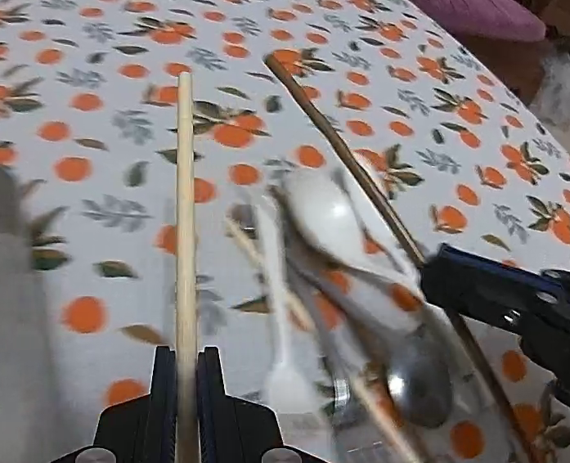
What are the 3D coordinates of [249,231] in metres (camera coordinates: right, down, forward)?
(-0.020, 0.000, 0.289)

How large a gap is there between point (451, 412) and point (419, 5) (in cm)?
84.3

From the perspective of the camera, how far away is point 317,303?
0.877 feet

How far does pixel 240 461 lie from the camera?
0.270 ft

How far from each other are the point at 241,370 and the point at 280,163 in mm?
151

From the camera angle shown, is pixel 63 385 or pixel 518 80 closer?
pixel 63 385

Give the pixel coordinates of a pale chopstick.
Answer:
(186,213)

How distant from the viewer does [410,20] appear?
56.6 centimetres

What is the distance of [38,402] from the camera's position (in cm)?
19.4

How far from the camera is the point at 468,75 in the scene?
50.5 cm

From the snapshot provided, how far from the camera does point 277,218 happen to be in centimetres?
29.2

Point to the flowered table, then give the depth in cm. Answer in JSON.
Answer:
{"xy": [107, 25], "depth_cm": 40.3}

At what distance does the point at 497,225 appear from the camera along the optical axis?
354 millimetres

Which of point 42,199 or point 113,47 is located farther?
point 113,47

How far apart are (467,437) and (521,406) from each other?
4.7cm

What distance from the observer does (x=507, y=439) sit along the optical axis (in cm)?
24.4

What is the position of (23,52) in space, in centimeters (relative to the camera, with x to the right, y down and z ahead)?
(-20.9, -15.0, 35.3)

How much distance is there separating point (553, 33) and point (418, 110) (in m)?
1.365

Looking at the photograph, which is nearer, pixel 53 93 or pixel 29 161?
pixel 29 161
